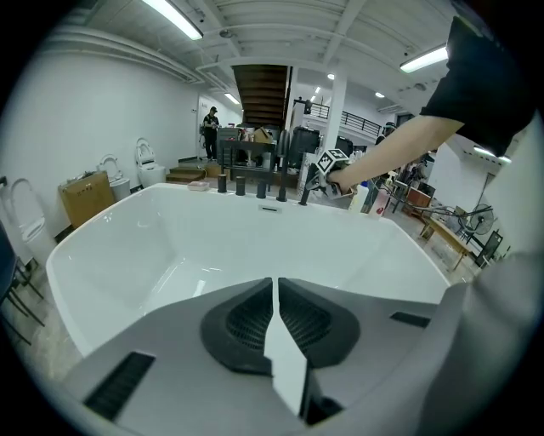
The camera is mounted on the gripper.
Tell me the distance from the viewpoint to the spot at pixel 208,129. 315.9 centimetres
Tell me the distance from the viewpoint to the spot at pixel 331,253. 63.7 centimetres
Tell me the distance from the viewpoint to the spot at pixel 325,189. 44.7 centimetres
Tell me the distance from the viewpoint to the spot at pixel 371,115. 530.6 centimetres
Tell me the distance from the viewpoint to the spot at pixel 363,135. 621.1 centimetres
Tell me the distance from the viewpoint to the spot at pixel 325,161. 39.1 centimetres
